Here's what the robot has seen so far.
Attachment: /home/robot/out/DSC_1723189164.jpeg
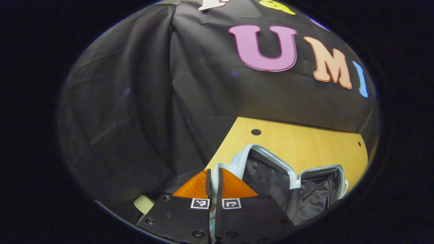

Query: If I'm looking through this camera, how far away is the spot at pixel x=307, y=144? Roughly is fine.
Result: About 38 centimetres.
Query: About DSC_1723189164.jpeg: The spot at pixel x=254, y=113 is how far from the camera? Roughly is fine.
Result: About 62 centimetres.
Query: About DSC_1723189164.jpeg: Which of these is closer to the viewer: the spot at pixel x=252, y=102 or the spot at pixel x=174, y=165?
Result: The spot at pixel x=252, y=102.
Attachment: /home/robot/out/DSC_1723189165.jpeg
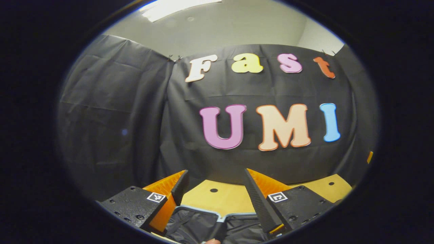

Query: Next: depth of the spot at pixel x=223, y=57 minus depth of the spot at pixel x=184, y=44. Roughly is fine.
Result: About -23 centimetres.
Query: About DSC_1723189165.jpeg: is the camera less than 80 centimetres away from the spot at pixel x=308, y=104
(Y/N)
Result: Y.
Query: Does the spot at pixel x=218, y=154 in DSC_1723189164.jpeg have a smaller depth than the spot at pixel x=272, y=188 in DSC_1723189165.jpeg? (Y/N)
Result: N.
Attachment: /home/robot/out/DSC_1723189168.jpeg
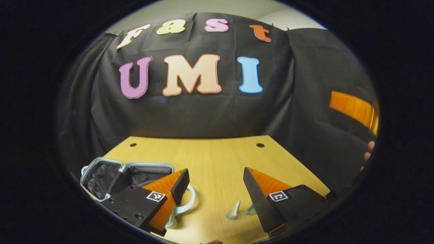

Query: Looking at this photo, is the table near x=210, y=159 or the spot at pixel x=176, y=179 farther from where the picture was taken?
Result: The table near x=210, y=159.
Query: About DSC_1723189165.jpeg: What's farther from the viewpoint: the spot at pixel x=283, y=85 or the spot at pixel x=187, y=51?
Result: The spot at pixel x=187, y=51.
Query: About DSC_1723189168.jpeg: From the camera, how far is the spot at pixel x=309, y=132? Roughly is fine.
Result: About 55 centimetres.
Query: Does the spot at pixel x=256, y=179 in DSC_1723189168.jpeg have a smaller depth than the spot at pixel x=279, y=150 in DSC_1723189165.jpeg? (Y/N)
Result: Y.
